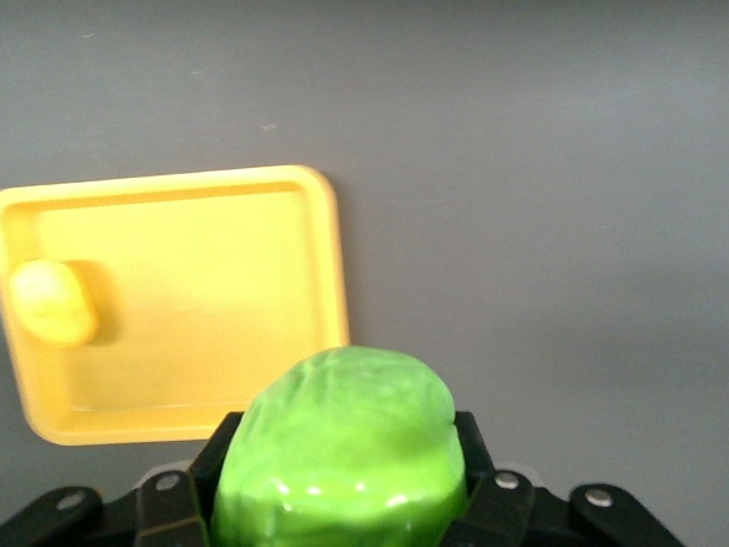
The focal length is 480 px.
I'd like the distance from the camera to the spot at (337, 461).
117 millimeters.
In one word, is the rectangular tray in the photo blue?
Yellow.
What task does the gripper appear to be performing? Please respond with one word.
Grasping.
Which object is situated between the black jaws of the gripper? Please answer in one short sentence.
A shiny, rounded green object is between the black gripper jaws.
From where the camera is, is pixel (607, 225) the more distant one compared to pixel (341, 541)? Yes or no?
Yes.
